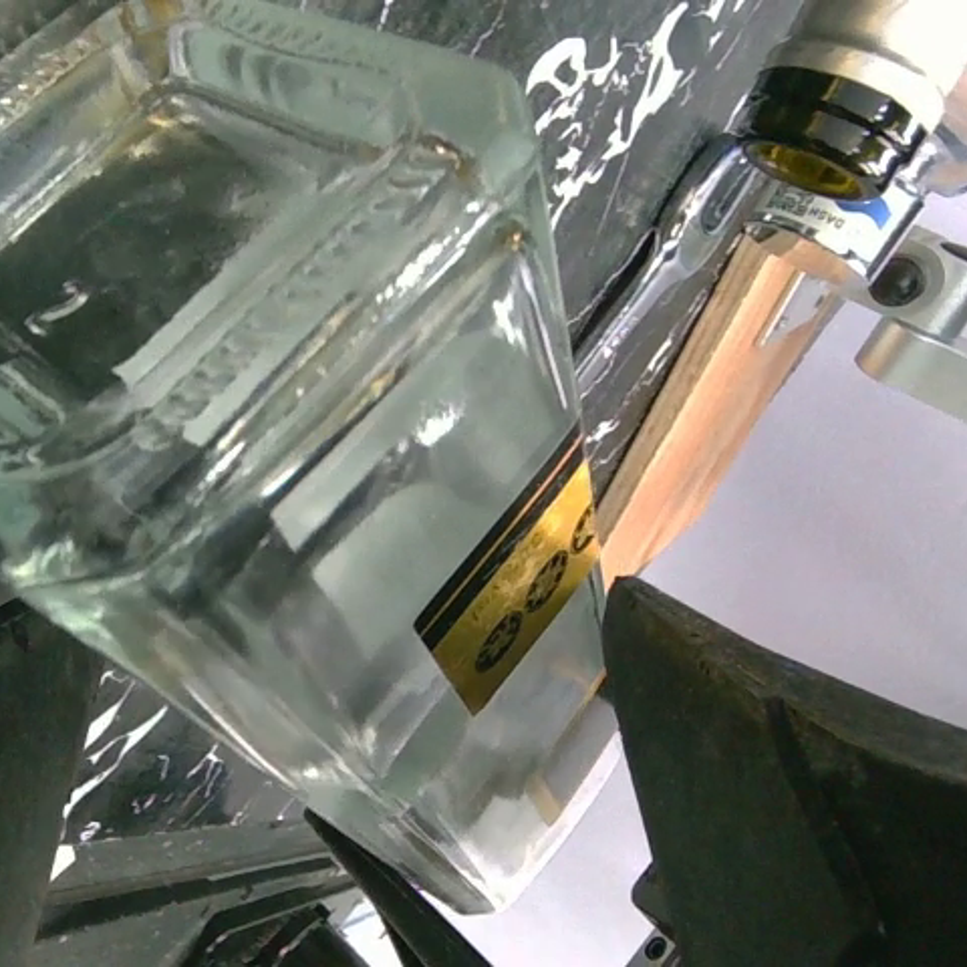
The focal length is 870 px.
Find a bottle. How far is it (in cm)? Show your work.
Location: (180, 331)
Endpoints: (109, 656), (518, 92)
Size in the image = √((518 − 109)² + (656 − 92)²) = 697 px
True size ≈ 7.3 cm
Depth = focal length × true size ÷ size in the image = 870 × 7.3 ÷ 697 = 9.1 cm
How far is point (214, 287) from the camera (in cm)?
8.7
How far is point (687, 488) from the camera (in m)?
0.515
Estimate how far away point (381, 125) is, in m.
0.091
